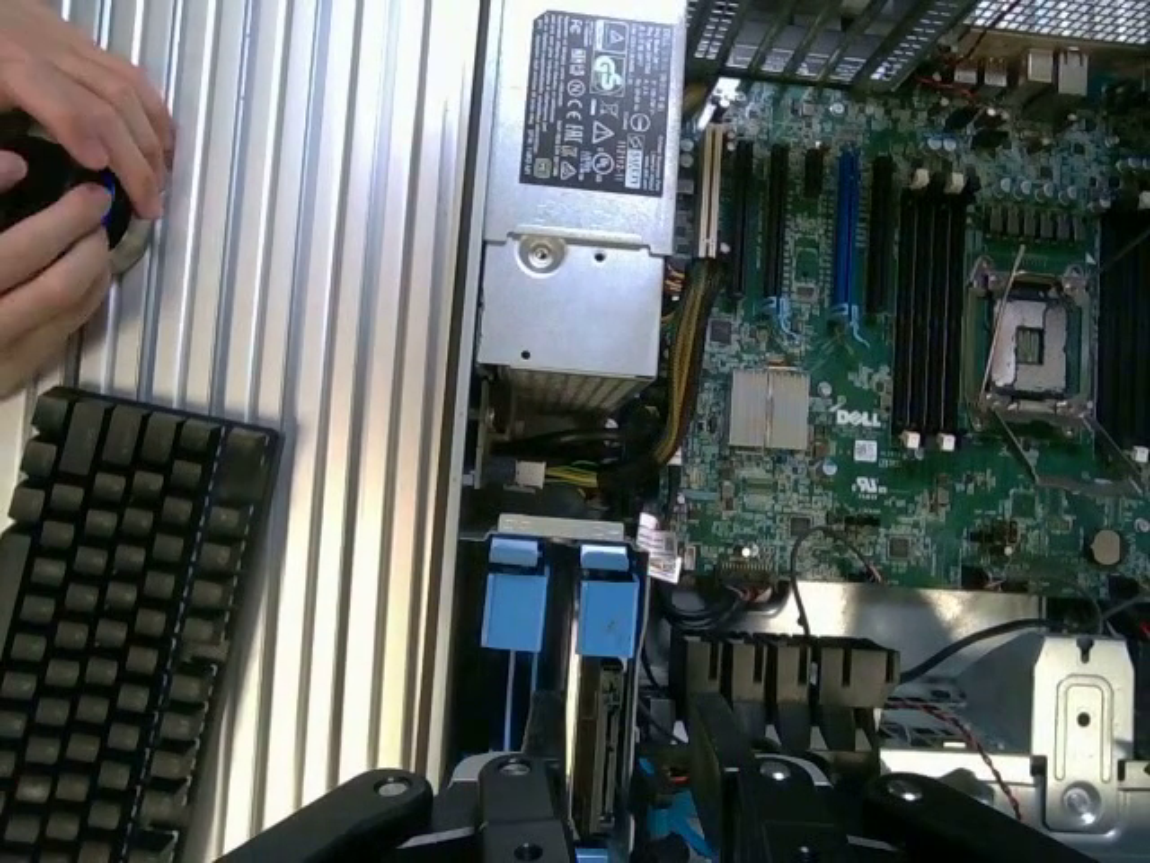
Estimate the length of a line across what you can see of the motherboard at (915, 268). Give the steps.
True size ≈ 28.7 cm
Edge pixels: (909, 585), (920, 87)
Size in pixels = √((920 − 909)² + (585 − 87)²) = 498 px
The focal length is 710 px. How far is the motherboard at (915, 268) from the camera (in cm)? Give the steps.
Distance = focal length × true size / size in pixels = 710 × 28.7 / 498 = 40.9 cm
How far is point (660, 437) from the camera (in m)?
0.316
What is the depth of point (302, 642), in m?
0.391
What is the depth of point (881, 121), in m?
0.404
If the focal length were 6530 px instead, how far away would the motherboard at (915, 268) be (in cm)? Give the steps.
Distance = focal length × true size / size in pixels = 6530 × 28.7 / 498 = 376.3 cm
